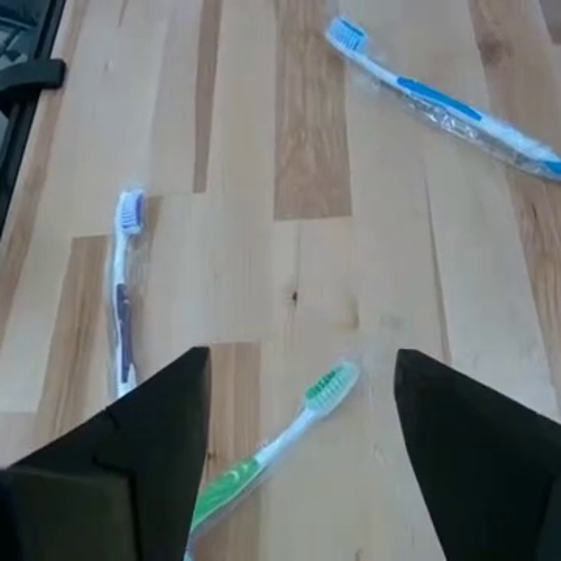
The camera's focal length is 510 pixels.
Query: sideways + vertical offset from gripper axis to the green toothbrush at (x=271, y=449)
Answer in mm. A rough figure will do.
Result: 4 to the left and 103 down
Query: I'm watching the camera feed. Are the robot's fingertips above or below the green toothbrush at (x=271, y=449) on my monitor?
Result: above
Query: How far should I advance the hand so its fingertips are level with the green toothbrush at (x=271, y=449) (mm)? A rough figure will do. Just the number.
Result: 103
